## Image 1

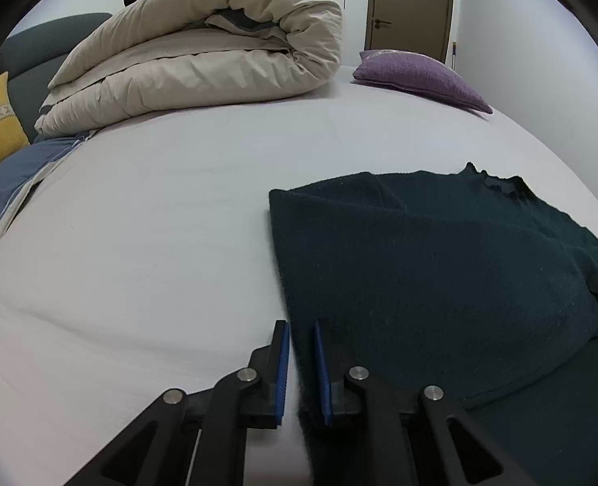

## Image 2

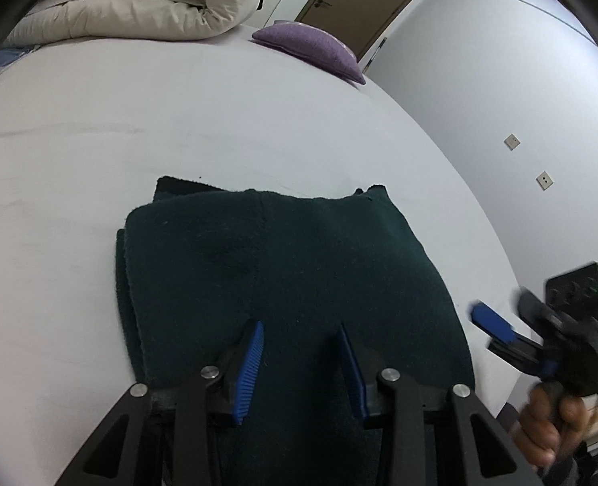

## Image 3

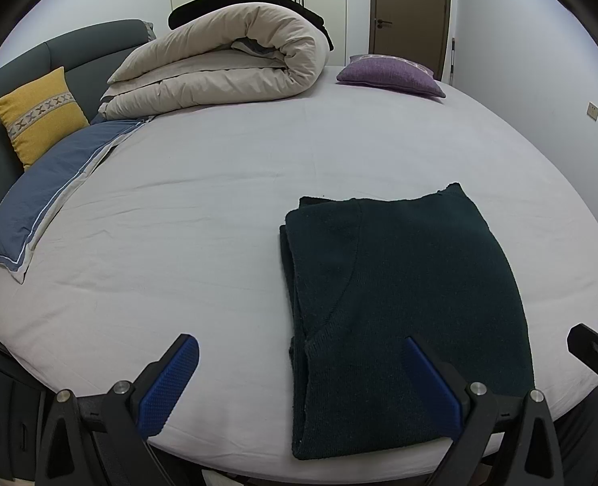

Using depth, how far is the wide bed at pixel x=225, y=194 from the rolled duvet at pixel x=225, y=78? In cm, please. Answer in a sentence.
They're about 52.6 centimeters apart.

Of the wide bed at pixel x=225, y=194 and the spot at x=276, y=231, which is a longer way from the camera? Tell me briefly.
The wide bed at pixel x=225, y=194, by depth.

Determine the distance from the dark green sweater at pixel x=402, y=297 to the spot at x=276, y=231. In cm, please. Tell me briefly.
Looks like 16.2 centimeters.

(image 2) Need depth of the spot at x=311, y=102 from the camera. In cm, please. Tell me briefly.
41.2 centimeters, roughly.

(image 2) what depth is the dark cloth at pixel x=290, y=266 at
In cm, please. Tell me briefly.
About 13.1 centimeters.

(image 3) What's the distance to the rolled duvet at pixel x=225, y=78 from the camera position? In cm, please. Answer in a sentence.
I'd say 60.8 centimeters.

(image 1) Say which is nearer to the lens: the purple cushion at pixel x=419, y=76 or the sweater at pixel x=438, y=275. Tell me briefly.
Closer: the sweater

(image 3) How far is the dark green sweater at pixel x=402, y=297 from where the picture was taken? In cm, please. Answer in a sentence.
It's about 17.8 centimeters away.

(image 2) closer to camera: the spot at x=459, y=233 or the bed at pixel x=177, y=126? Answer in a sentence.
The bed at pixel x=177, y=126 sits closer.

